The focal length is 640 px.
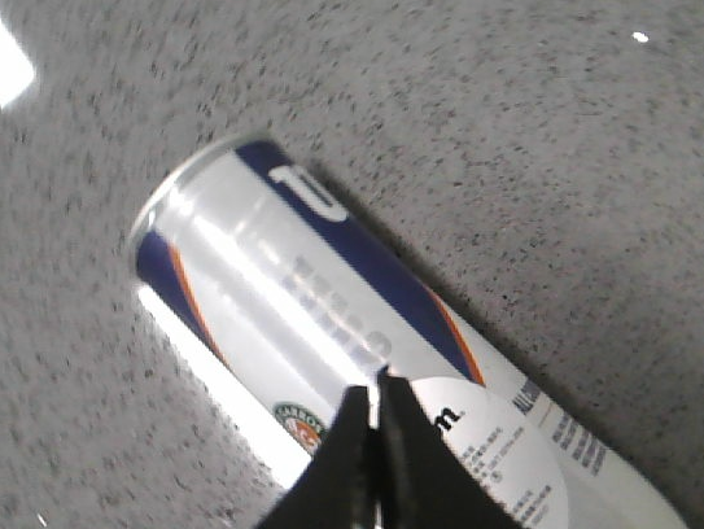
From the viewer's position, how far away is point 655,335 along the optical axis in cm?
26.5

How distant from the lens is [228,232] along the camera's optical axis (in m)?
0.212

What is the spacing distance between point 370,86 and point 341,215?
0.097 meters

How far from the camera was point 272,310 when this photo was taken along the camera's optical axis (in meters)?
0.206

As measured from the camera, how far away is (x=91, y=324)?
11.53 inches

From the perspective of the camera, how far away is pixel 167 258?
218 mm

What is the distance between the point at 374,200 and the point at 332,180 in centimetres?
2.1

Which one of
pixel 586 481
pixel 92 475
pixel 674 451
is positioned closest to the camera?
pixel 586 481

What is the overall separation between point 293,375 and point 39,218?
17.3cm

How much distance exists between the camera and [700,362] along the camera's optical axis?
0.261 meters

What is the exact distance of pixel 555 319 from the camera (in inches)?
10.68

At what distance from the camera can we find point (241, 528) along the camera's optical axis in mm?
270

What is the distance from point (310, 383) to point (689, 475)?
0.533 ft

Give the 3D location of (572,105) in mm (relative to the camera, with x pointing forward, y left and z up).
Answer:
(287, -100, 72)

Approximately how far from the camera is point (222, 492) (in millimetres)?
273

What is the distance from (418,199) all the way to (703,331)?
0.131 m

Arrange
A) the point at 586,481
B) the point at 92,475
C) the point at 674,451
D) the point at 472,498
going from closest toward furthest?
the point at 472,498
the point at 586,481
the point at 674,451
the point at 92,475

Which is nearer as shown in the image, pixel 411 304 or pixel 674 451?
pixel 411 304

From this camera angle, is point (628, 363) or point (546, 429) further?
point (628, 363)

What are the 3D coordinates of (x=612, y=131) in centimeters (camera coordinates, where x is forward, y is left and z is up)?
(28.3, -11.6, 5.9)

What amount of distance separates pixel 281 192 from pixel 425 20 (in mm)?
135

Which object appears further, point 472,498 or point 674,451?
point 674,451

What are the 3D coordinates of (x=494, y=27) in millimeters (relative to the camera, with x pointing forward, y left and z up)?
(298, -67, 111)
